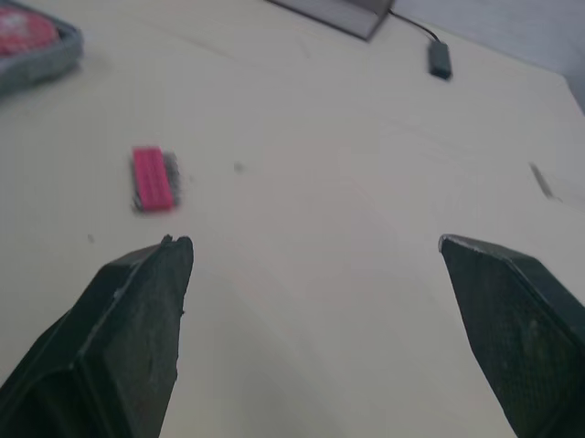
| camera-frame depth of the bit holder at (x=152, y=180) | 22.4cm. |
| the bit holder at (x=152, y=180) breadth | 2.8cm. |
